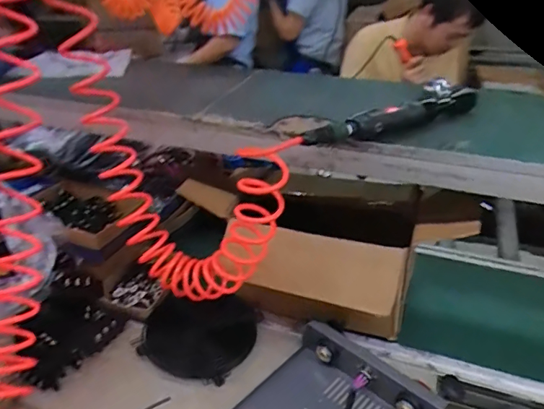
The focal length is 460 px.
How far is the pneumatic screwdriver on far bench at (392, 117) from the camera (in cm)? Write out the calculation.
Edge pixels: (303, 140), (476, 89)
Actual size ~ 27.9 cm
Size in pixels = sqrt((476 - 303)**2 + (140 - 89)**2) = 180 px
Distance from the camera = focal length * actual size / size in pixels = 460 * 27.9 / 180 = 71.3 cm
